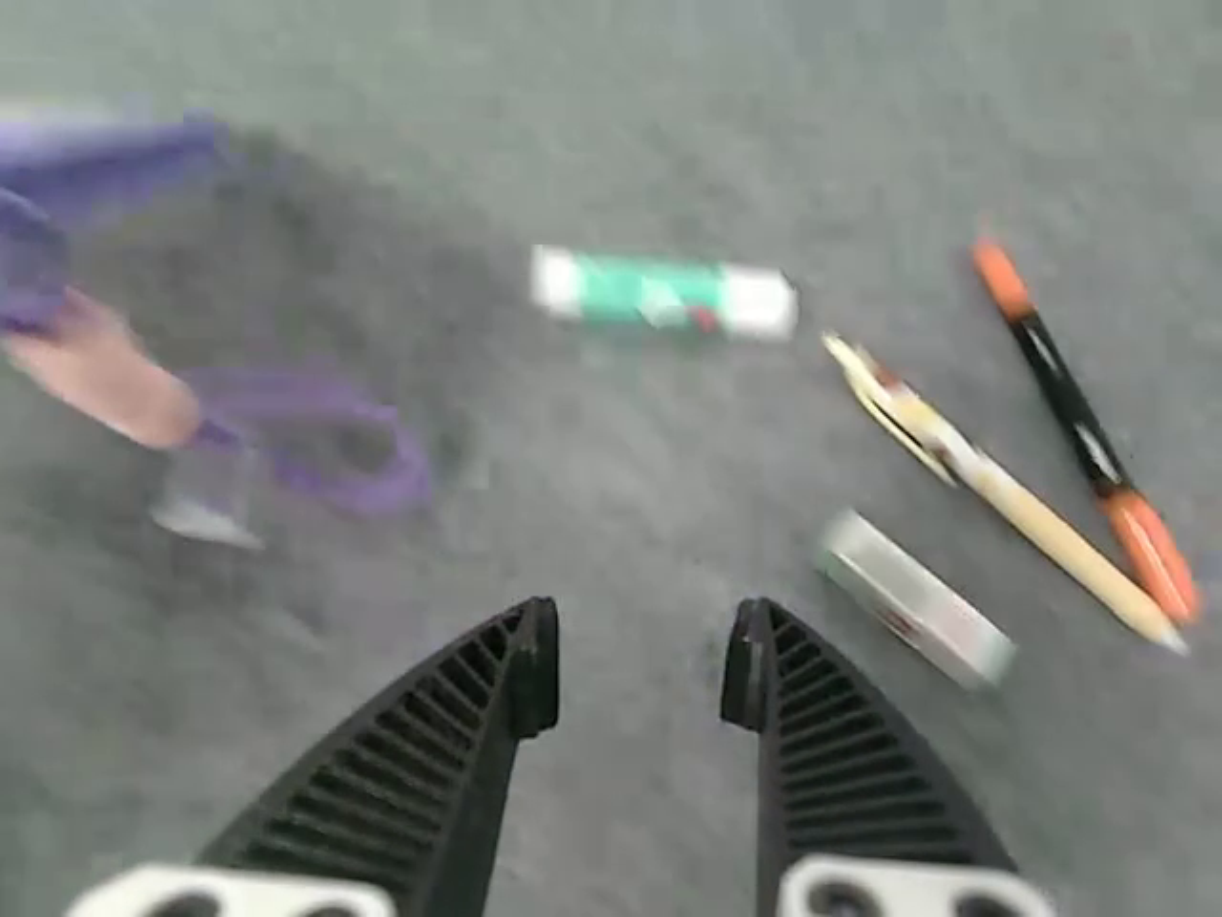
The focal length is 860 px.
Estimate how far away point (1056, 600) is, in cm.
27.3
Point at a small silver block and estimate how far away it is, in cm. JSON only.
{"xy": [917, 602], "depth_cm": 25.4}
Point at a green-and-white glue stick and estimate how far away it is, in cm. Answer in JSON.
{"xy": [663, 295], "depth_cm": 27.7}
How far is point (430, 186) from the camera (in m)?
0.291
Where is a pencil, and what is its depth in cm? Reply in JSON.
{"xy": [993, 488], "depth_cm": 27.3}
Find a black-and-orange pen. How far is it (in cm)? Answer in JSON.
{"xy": [1079, 430], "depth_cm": 28.0}
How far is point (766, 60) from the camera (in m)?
0.315
